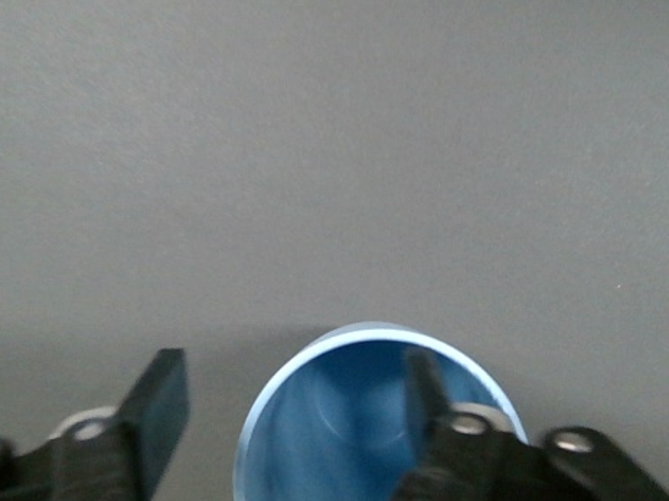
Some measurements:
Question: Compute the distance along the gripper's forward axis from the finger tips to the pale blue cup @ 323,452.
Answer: Approx. 47 millimetres

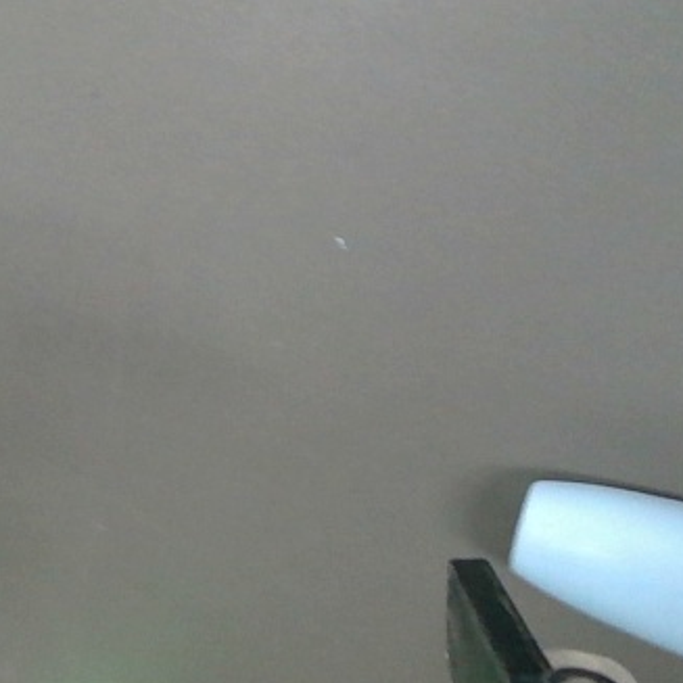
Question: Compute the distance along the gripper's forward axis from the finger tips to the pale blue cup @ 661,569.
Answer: Approx. 220 millimetres

